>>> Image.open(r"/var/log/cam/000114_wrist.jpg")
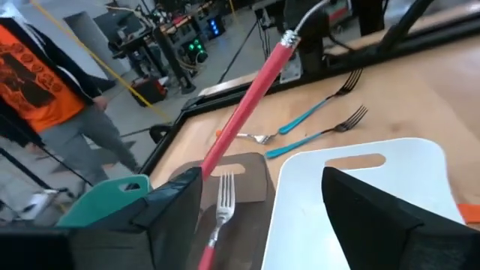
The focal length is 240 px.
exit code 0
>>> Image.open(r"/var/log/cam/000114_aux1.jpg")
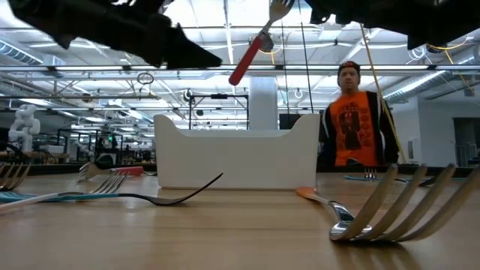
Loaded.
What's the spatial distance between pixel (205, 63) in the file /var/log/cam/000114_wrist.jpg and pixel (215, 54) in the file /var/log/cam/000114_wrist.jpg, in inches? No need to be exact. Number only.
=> 16
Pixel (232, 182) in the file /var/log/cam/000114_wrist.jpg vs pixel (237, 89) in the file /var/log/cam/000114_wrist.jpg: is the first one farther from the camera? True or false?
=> False.
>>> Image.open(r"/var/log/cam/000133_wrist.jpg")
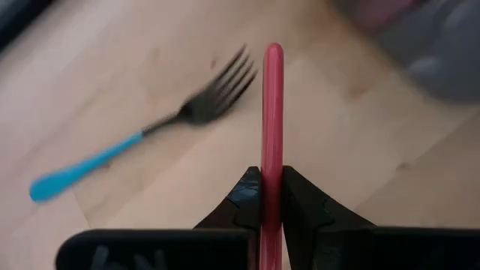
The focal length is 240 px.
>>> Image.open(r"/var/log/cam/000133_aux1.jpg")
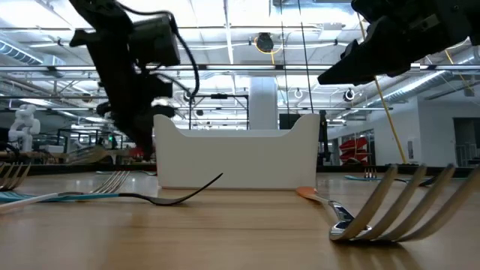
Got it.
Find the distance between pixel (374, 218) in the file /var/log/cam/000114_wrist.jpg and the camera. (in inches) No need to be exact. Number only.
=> 3
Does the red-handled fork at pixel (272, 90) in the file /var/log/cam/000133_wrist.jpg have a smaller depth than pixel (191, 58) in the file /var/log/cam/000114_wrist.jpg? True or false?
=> True.
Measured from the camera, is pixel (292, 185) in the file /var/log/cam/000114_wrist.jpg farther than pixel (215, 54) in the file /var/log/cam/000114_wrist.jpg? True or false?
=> False.
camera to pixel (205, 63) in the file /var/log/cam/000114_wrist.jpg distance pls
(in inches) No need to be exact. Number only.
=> 188
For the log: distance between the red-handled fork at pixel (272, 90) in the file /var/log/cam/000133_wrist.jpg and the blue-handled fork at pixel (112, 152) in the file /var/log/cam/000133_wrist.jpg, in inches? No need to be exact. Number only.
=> 6
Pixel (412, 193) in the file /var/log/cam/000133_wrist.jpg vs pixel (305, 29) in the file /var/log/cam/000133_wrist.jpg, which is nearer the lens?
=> pixel (412, 193) in the file /var/log/cam/000133_wrist.jpg
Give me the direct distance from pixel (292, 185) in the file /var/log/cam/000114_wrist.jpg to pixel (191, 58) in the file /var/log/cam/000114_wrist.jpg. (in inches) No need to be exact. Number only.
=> 192
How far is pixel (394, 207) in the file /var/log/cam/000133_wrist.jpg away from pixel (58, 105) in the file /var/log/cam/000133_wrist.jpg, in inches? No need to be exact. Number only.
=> 11
